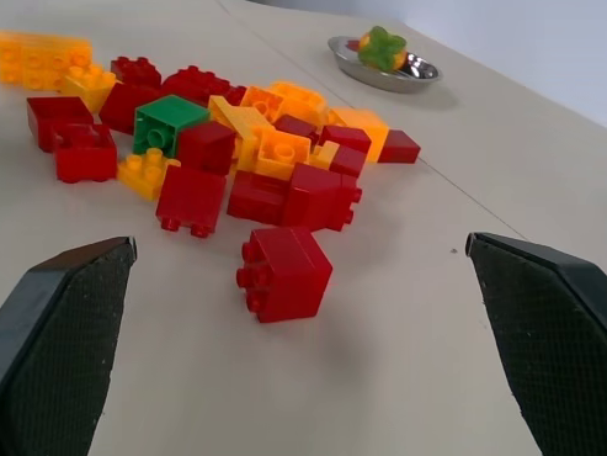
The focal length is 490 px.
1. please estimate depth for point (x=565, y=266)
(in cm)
7.6 cm.
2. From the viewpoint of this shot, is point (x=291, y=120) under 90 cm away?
Yes.
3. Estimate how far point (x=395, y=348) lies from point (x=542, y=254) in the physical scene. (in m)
0.153 m.
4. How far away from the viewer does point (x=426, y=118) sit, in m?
0.505 m.
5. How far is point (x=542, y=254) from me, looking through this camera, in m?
0.083 m.
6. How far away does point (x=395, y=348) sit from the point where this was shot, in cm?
22.7 cm.
